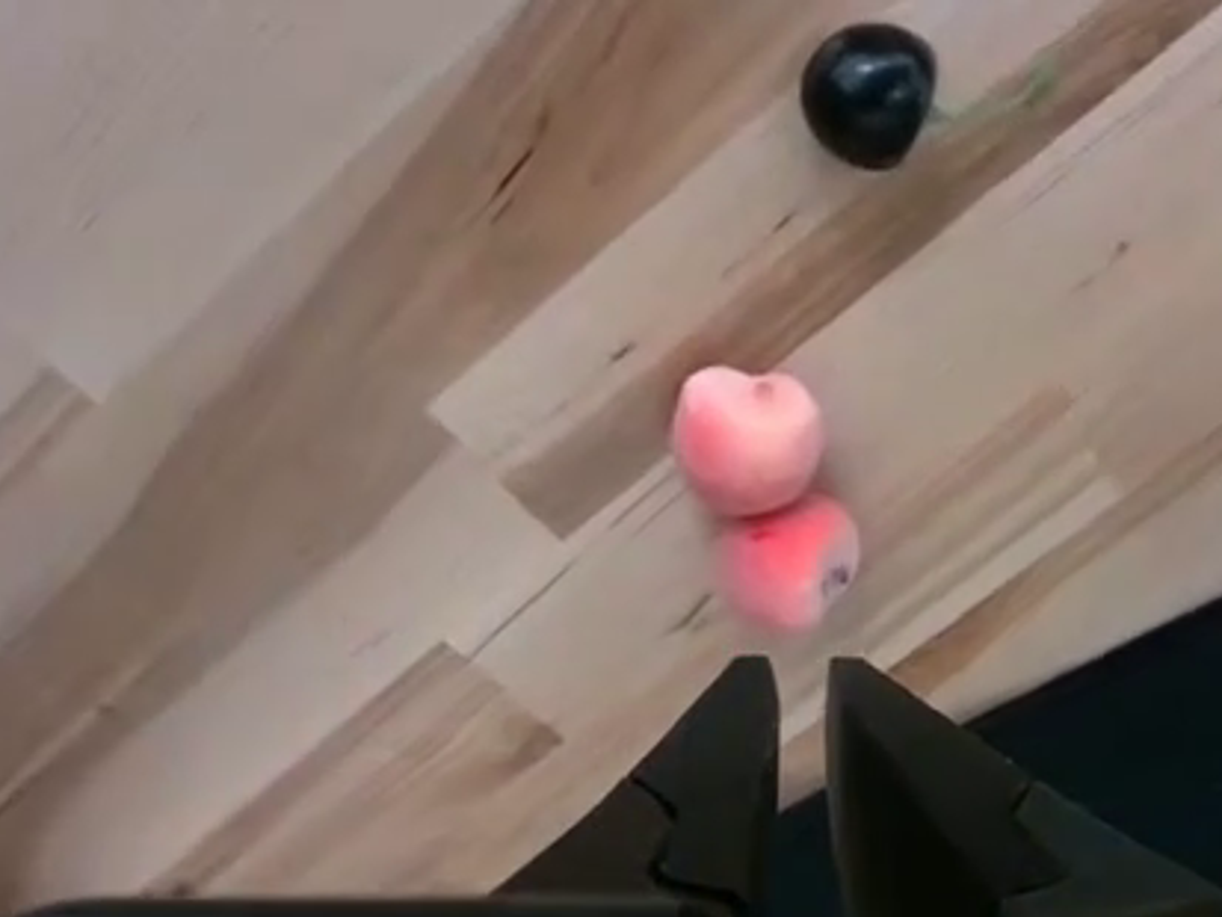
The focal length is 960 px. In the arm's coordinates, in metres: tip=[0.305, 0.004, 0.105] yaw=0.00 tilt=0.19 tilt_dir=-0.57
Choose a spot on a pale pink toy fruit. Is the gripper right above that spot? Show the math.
Pale pink toy fruit: at (744, 430)
Going straight down, the gripper lands at: (704, 431)
Gap right in the image ≈ 0.008 m
Gap up in the image ≈ 0.001 m
Image right, in the arm's axes = (cos(yaw), sin(yaw)) = (cos(0.00), sin(0.00)) = (1.000, 0.000)
Image up, in the arm's axes = (-sin(yaw), cos(yaw)) = (0.000, 1.000)
Move = gap right × image right + gap up × image up = 0.008 × (1.000, 0.000) + 0.001 × (0.000, 1.000) = (0.008, 0.001) m
New position = tip + move = (0.305, 0.004) + (0.008, 0.001) = (0.313, 0.005) m
Distance to move = √(0.008² + 0.001²) = 0.008 m
Lined up (within 0.02 m)? 0.008 < 0.02, so yes
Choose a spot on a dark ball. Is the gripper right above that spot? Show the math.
Dark ball: at (871, 75)
Going straight down, the gripper lands at: (704, 431)
Gap right in the image ≈ 0.032 m
Gap up in the image ≈ 0.066 m
Image right, in the arm's axes = (cos(yaw), sin(yaw)) = (cos(0.00), sin(0.00)) = (1.000, 0.000)
Image up, in the arm's axes = (-sin(yaw), cos(yaw)) = (0.000, 1.000)
Move = gap right × image right + gap up × image up = 0.032 × (1.000, 0.000) + 0.066 × (0.000, 1.000) = (0.032, 0.066) m
New position = tip + move = (0.305, 0.004) + (0.032, 0.066) = (0.337, 0.070) m
Distance to move = √(0.032² + 0.066²) = 0.073 m
Lined up (within 0.02 m)? 0.073 ≥ 0.02, so no
